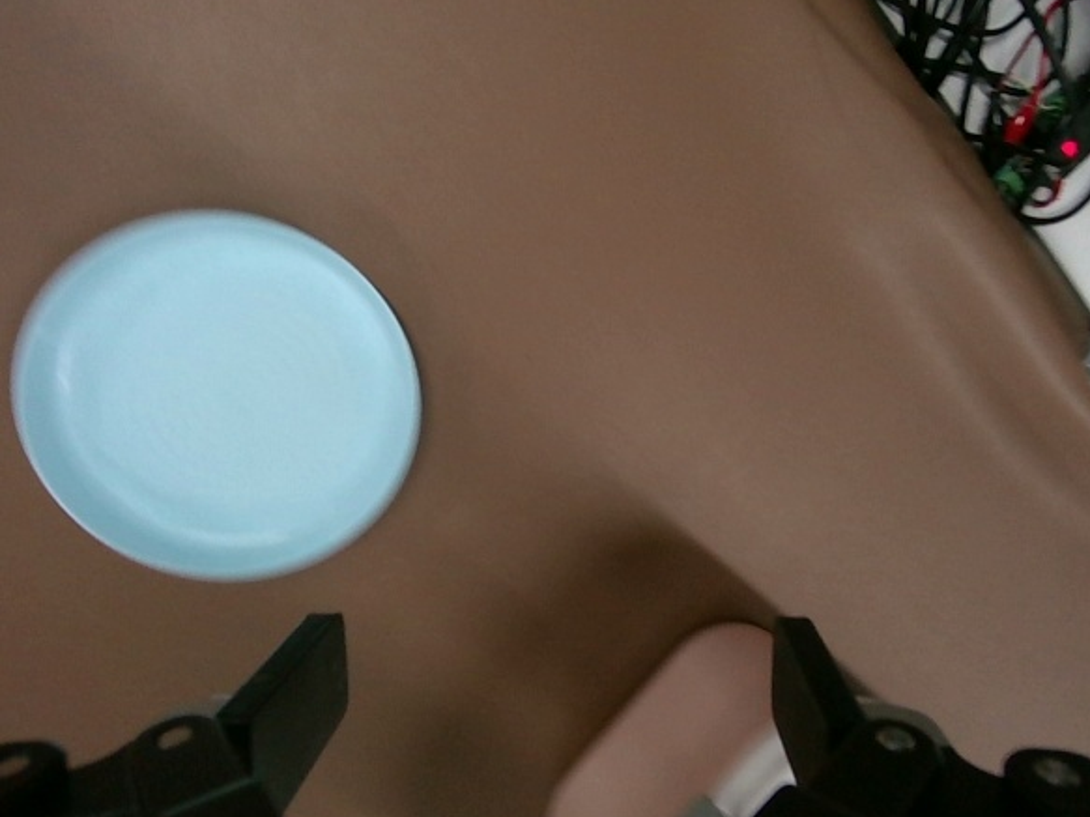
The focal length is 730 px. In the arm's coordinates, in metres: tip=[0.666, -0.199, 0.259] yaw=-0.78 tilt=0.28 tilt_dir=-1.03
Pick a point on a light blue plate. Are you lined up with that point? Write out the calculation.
Light blue plate: at (217, 384)
Spot straight below the gripper: (463, 424)
Gap right in the picture ≈ -0.125 m
Gap up in the picture ≈ 0.031 m
Picture right, in the arm's axes = (cos(yaw), sin(yaw)) = (cos(-0.78), sin(-0.78)) = (0.711, -0.703)
Picture up, in the arm's axes = (-sin(yaw), cos(yaw)) = (0.703, 0.711)
Move = gap right * picture right + gap up * picture up = -0.125 * (0.711, -0.703) + 0.031 * (0.703, 0.711) = (-0.067, 0.110) m
New position = tip + move = (0.666, -0.199) + (-0.067, 0.110) = (0.599, -0.089) m
Length of the move = sqrt((-0.067)^2 + 0.110^2) = 0.129 m
Lined up (within 0.02 m)? 0.129 >= 0.02, so no
